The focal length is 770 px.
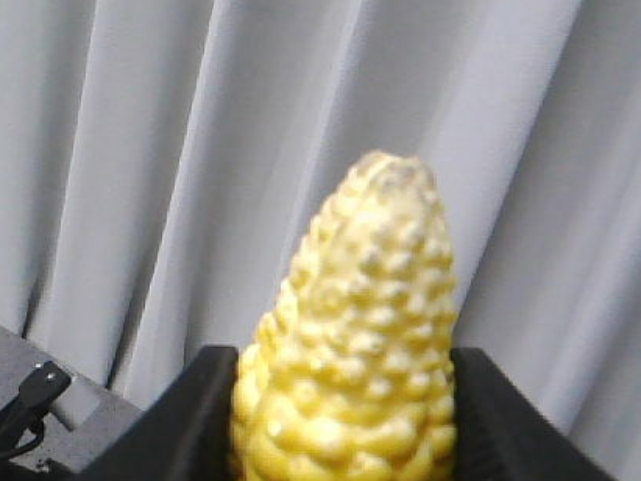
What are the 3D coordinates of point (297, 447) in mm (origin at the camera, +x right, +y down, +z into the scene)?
(-3, 26, 97)

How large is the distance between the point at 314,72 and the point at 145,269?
0.993 ft

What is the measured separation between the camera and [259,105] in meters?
0.683

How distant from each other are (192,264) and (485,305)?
0.288m

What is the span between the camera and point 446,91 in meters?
0.600

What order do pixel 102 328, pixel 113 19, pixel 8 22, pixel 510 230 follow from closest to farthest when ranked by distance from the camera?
pixel 510 230 < pixel 113 19 < pixel 8 22 < pixel 102 328

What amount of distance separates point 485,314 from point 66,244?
0.439 meters

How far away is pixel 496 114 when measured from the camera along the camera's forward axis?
1.884 ft

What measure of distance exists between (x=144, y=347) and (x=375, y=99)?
377 mm

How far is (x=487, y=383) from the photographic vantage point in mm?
103

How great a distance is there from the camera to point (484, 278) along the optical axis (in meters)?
0.658

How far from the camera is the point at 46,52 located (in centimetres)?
76.5

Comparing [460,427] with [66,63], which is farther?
[66,63]

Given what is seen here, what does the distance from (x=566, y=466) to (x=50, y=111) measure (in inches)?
31.14

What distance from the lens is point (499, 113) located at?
57.2 centimetres

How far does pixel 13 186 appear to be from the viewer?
33.42 inches

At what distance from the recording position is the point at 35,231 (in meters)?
0.872

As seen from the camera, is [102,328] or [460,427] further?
[102,328]

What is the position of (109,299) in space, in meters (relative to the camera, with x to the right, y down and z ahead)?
(-0.223, 0.062, 0.836)

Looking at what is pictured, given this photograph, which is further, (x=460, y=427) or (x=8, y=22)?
(x=8, y=22)

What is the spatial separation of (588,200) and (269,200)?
28.8 cm

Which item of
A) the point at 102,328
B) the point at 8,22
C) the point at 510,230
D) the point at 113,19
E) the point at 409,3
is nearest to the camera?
the point at 409,3

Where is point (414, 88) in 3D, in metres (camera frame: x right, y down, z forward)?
(0.074, -0.121, 0.610)
